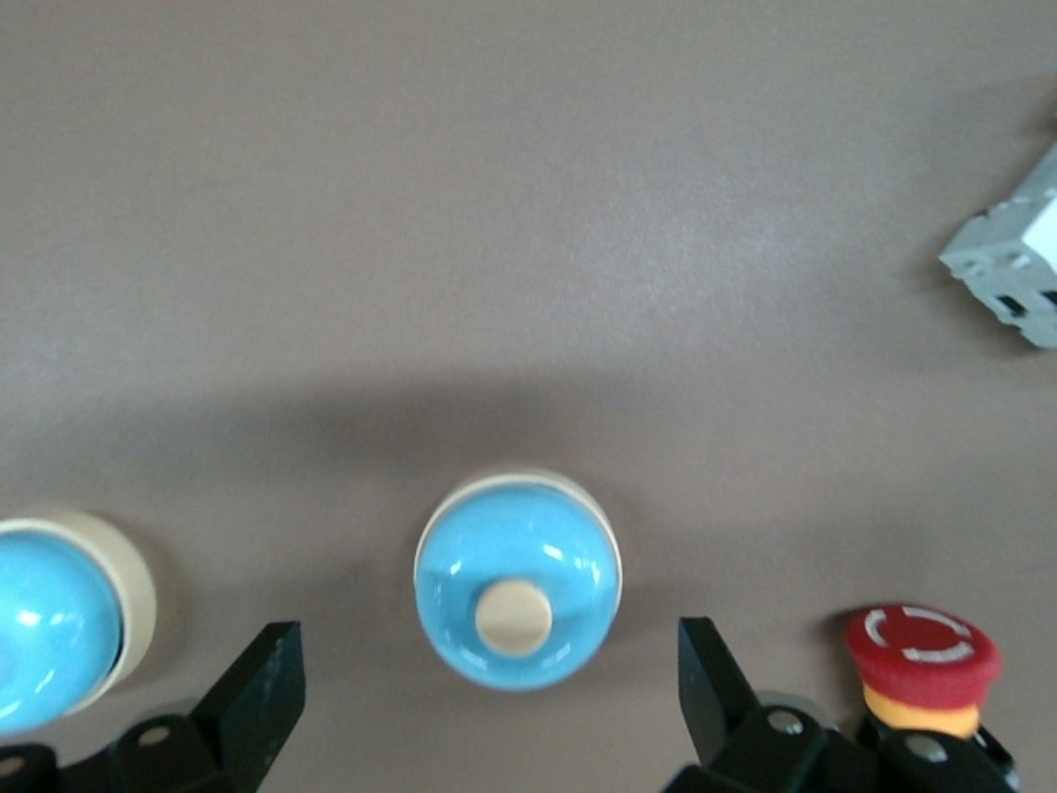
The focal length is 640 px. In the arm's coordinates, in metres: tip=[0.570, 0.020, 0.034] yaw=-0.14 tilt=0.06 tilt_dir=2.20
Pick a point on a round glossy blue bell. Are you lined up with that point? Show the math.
Round glossy blue bell: at (519, 582)
Spot straight below the gripper: (490, 628)
Error right in the image ≈ 0.008 m
Error up in the image ≈ 0.011 m
Image right, in the arm's axes = (cos(yaw), sin(yaw)) = (cos(-0.14), sin(-0.14)) = (0.990, -0.140)
Image up, in the arm's axes = (-sin(yaw), cos(yaw)) = (0.140, 0.990)
Move = error right · image right + error up · image up = 0.008 · (0.990, -0.140) + 0.011 · (0.140, 0.990) = (0.009, 0.010) m
New position = tip + move = (0.570, 0.020) + (0.009, 0.010) = (0.579, 0.030) m
Distance to move = √(0.009² + 0.010²) = 0.013 m
Lined up (within 0.02 m)? 0.013 < 0.02, so yes
